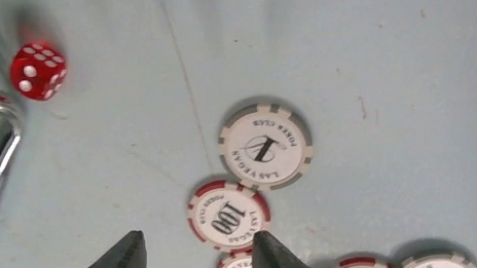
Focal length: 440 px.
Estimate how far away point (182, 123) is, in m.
0.194
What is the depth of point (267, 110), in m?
0.182
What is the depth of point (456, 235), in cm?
19.2
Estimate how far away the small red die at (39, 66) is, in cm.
18.4
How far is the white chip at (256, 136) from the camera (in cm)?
18.9
